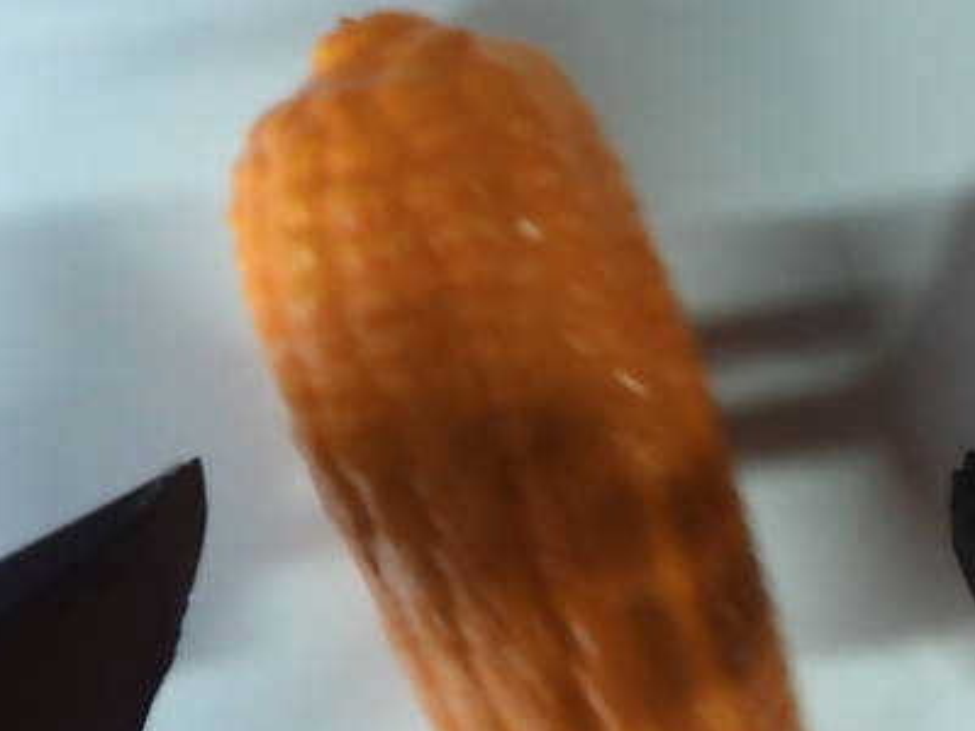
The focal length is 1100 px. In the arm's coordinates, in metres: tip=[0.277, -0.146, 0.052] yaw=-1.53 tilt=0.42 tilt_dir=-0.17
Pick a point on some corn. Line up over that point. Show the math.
Corn: pixel (520, 466)
Going straight down, the gripper lands at: (583, 495)
Gap right in the picture ≈ -0.008 m
Gap up in the picture ≈ 0.006 m
Picture right, in the arm's axes = (cos(yaw), sin(yaw)) = (cos(-1.53), sin(-1.53)) = (0.041, -0.999)
Picture up, in the arm's axes = (-sin(yaw), cos(yaw)) = (0.999, 0.041)
Move = gap right * picture right + gap up * picture up = -0.008 * (0.041, -0.999) + 0.006 * (0.999, 0.041) = (0.006, 0.008) m
New position = tip + move = (0.277, -0.146) + (0.006, 0.008) = (0.283, -0.138) m
Distance to move = sqrt(0.006^2 + 0.008^2) = 0.010 m
Already lined up (within 0.02 m)? 0.010 < 0.02, so yes
